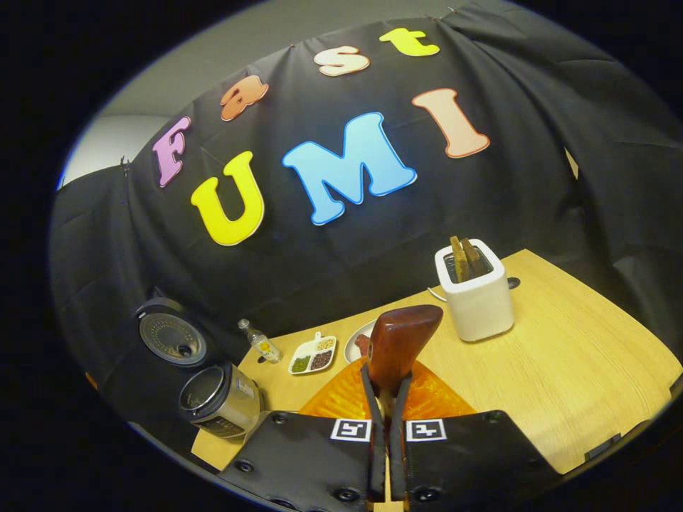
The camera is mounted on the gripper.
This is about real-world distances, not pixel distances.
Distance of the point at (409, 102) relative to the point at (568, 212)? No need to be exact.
72 cm
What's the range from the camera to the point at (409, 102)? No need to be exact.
55 cm
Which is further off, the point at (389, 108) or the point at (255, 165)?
the point at (255, 165)
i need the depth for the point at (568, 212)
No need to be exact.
49 cm
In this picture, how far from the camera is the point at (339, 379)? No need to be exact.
10 cm
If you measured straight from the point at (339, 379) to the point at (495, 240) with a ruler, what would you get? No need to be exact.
73 cm
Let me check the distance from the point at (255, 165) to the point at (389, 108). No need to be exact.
49 cm
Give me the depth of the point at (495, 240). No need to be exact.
62 cm
